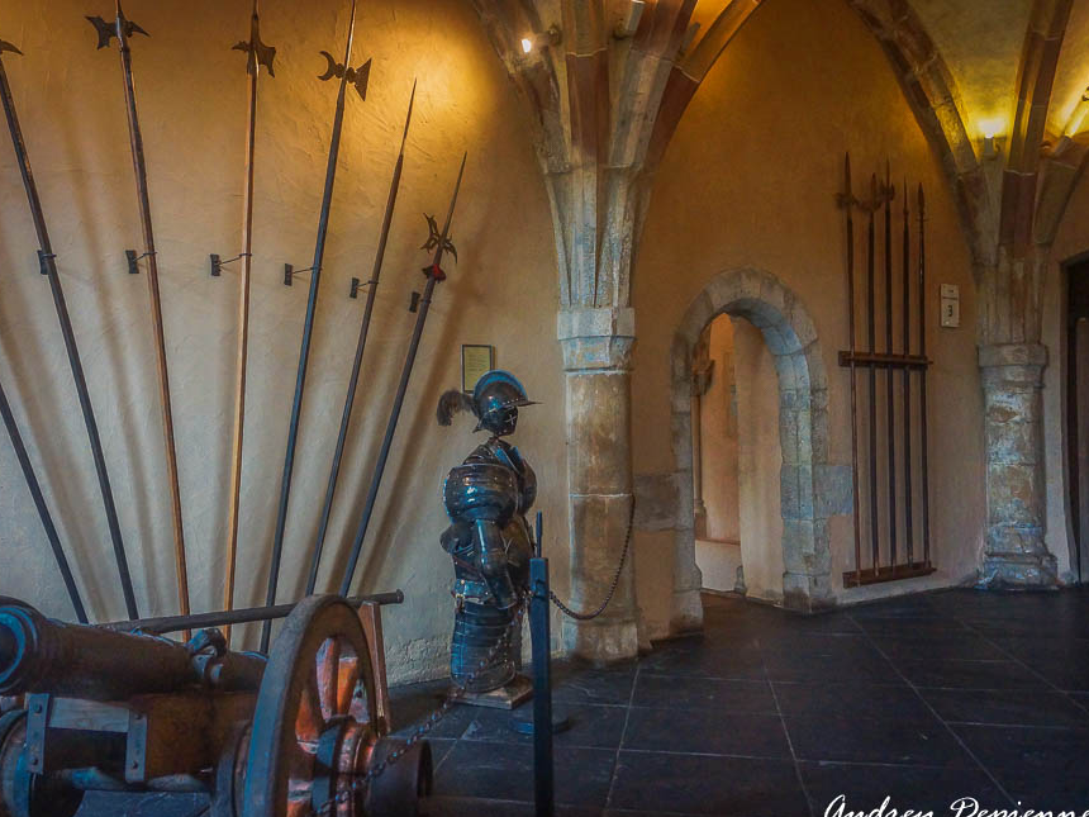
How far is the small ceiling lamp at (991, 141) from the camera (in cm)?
679.3
